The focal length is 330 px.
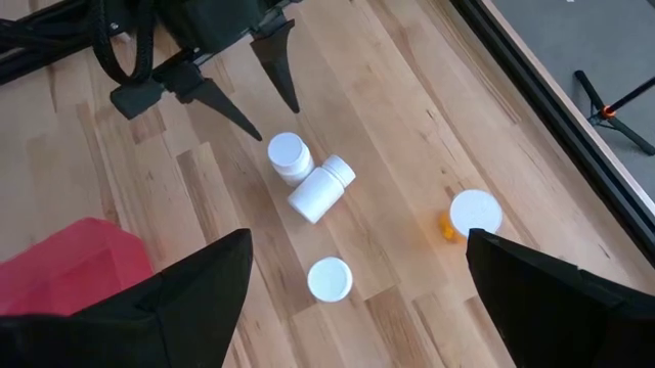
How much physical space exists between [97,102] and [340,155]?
33.6 centimetres

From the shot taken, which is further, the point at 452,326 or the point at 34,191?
the point at 34,191

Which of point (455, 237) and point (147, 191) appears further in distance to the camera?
point (147, 191)

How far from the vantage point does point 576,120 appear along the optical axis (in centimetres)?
36.0

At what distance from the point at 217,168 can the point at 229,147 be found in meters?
0.029

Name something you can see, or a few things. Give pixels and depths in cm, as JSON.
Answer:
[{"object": "lone upright bottle", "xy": [330, 278], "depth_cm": 28.5}]

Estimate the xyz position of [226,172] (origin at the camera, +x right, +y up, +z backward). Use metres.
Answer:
(-0.128, 0.014, -0.397)

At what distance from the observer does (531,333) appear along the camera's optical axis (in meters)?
0.079

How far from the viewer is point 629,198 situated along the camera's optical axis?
0.337m

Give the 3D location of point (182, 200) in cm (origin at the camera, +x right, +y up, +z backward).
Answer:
(-17.9, -2.0, -39.2)

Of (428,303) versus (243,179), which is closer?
(428,303)

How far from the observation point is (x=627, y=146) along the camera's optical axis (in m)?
1.204

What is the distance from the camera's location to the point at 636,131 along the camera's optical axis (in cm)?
122.6

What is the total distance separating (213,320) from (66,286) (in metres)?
0.412

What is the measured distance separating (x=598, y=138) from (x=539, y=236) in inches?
5.12

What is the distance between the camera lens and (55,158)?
42.2 centimetres

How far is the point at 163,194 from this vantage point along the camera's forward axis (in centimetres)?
39.6

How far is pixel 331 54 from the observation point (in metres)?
0.430
